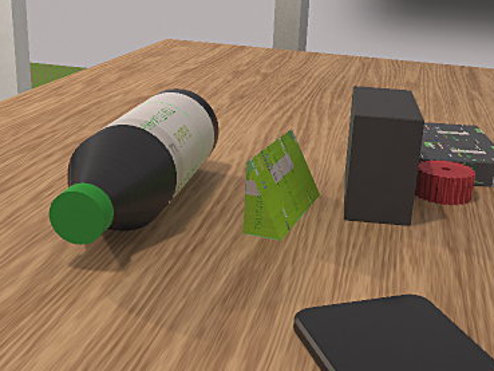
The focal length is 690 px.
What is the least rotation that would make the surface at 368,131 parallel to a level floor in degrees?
90
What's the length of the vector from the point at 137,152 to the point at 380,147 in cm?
15.3
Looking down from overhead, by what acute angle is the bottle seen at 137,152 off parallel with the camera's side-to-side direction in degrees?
79
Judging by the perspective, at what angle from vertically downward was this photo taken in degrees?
70
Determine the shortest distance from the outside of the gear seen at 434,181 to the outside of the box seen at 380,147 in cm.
0.8
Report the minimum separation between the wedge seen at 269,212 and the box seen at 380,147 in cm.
1.8
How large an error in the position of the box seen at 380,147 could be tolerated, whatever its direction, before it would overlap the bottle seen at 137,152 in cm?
10.0
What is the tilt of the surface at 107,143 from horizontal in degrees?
26
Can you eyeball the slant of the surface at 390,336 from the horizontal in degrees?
0
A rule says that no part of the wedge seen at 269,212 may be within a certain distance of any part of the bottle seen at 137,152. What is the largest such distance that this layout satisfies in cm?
4.3
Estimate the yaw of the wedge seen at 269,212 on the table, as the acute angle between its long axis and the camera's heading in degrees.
21
